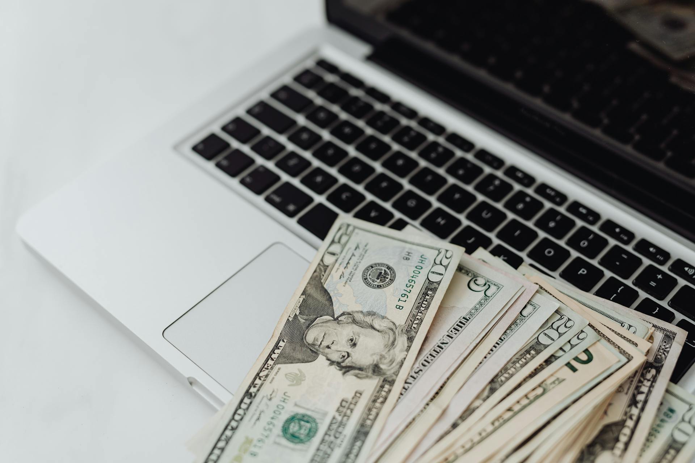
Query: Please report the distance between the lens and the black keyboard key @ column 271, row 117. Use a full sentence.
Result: The distance from the camera to the black keyboard key @ column 271, row 117 is 57.2 centimetres.
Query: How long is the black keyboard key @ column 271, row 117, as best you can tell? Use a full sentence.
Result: The estimated length of the black keyboard key @ column 271, row 117 is 2.6 centimetres.
